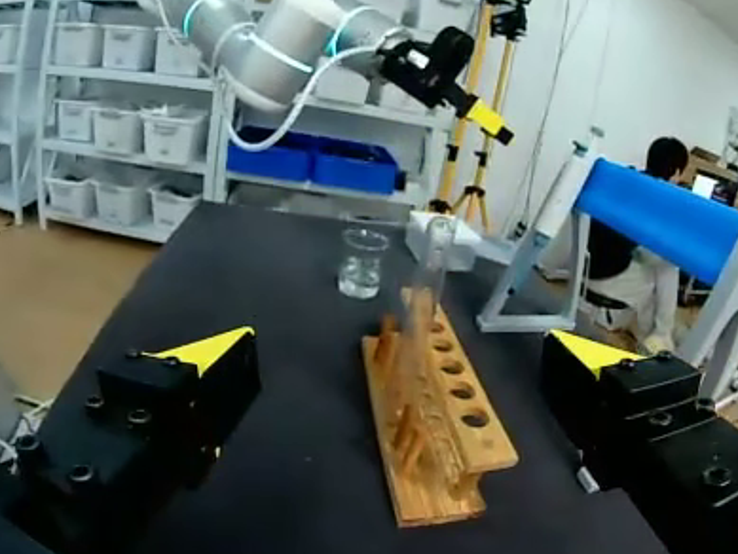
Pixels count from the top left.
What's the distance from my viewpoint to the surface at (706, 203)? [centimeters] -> 25.5 cm
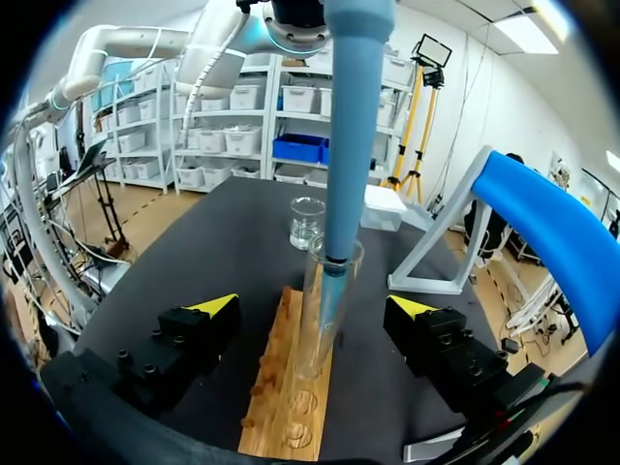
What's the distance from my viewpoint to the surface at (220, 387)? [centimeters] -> 16.0 cm
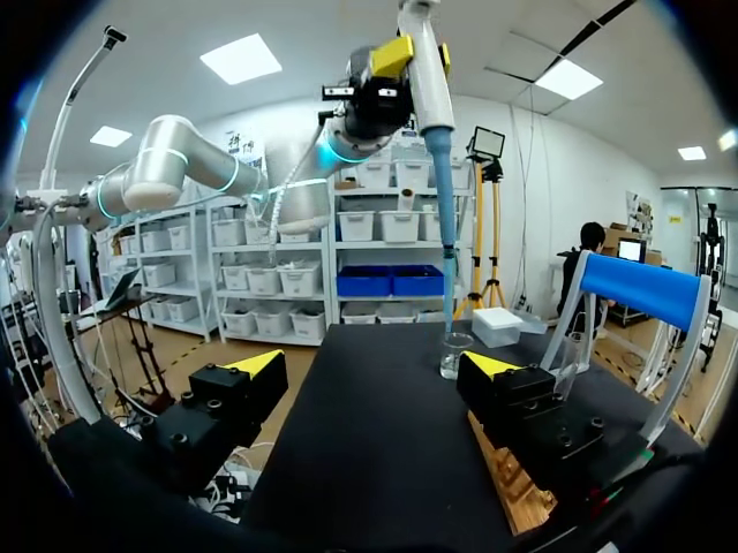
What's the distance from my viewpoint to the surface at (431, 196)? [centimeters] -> 218.1 cm
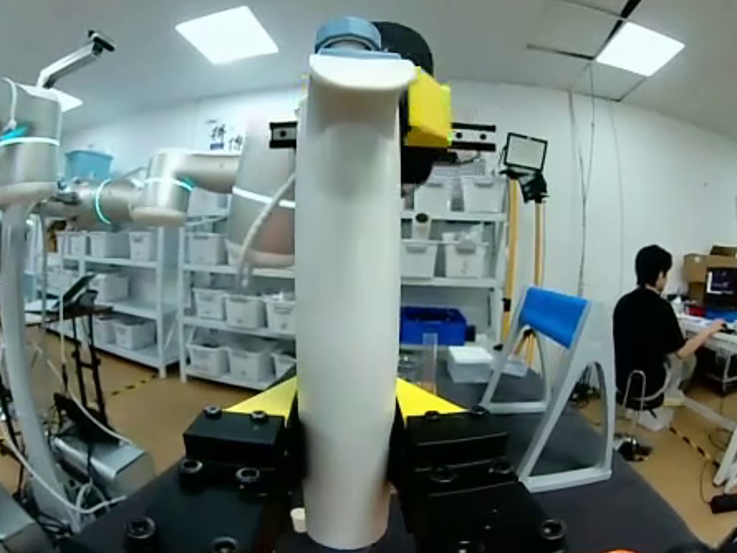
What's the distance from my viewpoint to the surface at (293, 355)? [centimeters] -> 255.3 cm
